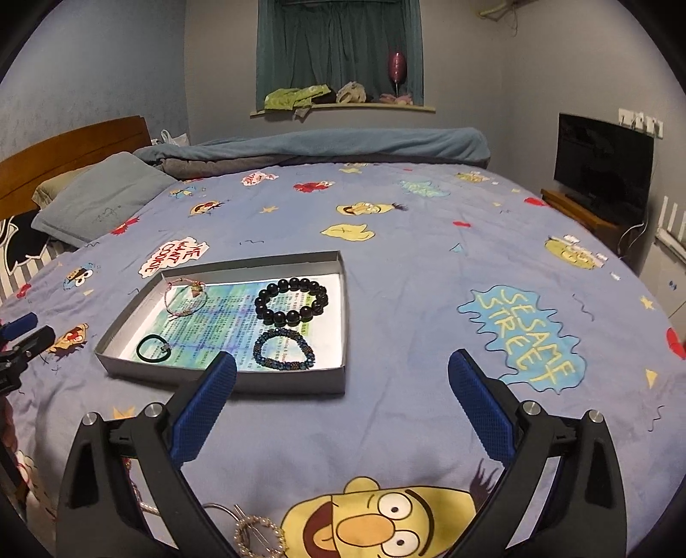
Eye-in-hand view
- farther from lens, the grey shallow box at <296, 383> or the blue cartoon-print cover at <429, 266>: blue cartoon-print cover
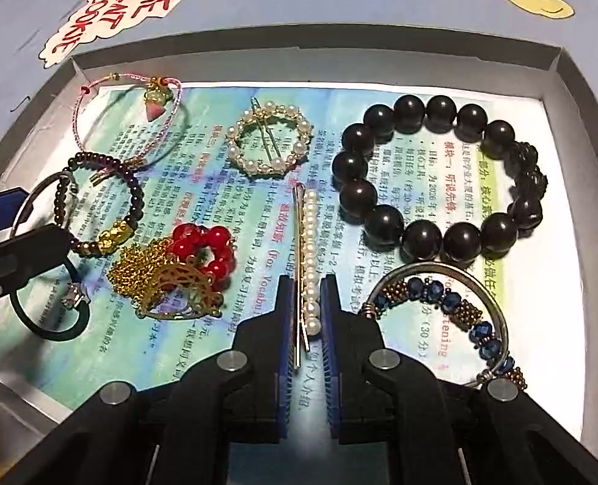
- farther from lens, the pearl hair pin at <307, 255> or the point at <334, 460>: pearl hair pin at <307, 255>
